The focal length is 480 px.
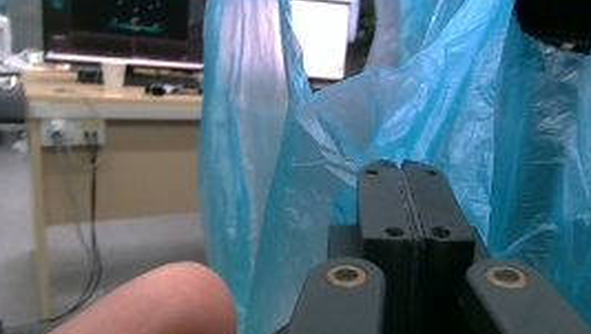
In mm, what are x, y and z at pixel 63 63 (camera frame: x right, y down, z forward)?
(-829, -375, 1842)

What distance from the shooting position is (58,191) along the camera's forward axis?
1.588m

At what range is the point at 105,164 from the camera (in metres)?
1.609

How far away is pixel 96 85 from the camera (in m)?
1.769

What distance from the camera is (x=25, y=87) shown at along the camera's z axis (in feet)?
5.248

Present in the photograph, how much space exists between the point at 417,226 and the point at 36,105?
1612 millimetres

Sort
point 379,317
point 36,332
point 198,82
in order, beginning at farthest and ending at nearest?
point 198,82, point 36,332, point 379,317

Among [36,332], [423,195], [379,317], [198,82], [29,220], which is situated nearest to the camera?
[379,317]

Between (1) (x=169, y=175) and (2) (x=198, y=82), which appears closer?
(1) (x=169, y=175)

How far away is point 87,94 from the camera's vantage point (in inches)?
63.44

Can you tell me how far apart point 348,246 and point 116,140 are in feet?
5.336

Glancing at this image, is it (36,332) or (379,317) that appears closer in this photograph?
(379,317)

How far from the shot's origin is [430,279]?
0.258ft

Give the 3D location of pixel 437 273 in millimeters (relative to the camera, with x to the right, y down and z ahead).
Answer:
(24, 18, 78)

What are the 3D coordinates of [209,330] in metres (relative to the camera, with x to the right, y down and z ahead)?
(-0.012, 0.023, 0.069)

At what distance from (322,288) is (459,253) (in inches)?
0.99

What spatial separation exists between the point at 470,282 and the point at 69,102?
1.627 metres

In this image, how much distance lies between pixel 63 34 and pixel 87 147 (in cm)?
53.5

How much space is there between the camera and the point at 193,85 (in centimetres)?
194.2

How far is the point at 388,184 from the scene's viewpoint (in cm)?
10.2

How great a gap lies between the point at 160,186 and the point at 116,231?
797 mm

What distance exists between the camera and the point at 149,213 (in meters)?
1.716

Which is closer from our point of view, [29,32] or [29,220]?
[29,220]
